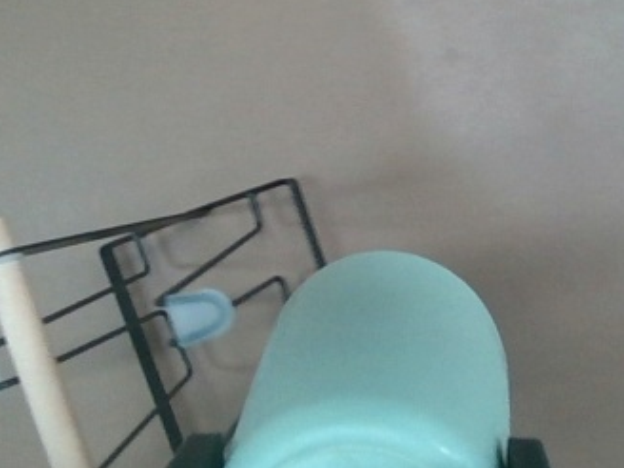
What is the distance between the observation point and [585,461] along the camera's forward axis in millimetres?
406

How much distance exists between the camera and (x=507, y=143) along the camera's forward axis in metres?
0.40

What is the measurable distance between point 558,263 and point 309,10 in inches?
7.91

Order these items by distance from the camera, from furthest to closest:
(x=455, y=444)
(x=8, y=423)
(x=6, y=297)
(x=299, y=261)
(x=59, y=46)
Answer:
(x=8, y=423) > (x=59, y=46) > (x=299, y=261) > (x=6, y=297) > (x=455, y=444)

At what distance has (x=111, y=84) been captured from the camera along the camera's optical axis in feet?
1.52

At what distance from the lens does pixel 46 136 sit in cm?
48.3

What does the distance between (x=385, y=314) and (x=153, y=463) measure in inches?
14.17

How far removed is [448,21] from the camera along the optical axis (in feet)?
1.30

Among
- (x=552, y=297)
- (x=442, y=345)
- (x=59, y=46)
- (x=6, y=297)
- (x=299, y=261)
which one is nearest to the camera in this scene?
(x=442, y=345)

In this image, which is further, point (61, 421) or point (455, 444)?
point (61, 421)

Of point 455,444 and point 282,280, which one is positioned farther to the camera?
point 282,280

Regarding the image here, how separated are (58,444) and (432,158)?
23.3cm

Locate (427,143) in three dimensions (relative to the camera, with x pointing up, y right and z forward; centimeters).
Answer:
(5.1, 6.5, 40.9)

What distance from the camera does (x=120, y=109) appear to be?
464 mm

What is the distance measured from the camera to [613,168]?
1.244ft

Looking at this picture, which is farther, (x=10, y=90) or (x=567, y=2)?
(x=10, y=90)

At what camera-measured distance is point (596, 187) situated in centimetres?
38.3

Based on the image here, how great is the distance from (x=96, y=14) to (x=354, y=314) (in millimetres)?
351

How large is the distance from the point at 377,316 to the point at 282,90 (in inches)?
10.97

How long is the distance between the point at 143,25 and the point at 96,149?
82 millimetres

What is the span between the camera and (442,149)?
407mm

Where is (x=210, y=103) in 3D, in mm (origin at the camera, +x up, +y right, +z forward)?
(78, -59, 446)

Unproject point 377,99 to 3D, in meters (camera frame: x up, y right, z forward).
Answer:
(0.076, 0.038, 0.415)
